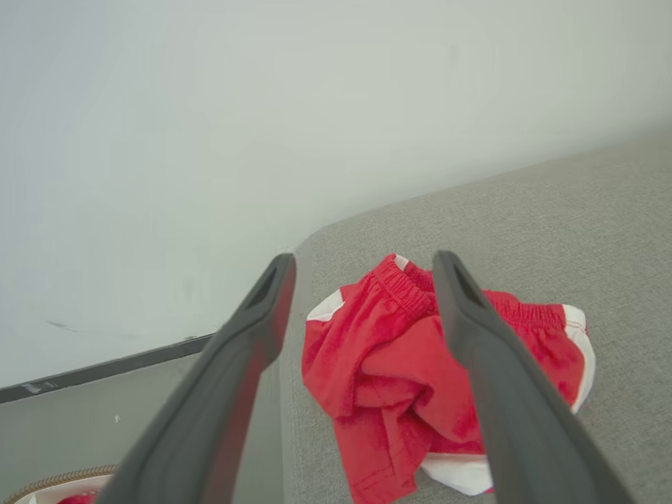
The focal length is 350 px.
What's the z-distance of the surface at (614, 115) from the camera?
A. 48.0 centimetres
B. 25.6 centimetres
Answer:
A
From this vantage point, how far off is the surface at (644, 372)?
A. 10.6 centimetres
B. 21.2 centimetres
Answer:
B
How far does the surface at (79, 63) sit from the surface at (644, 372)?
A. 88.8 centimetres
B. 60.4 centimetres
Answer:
B
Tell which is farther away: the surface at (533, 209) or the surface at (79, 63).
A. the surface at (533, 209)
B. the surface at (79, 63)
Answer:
B
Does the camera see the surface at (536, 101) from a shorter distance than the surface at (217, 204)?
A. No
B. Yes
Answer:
B
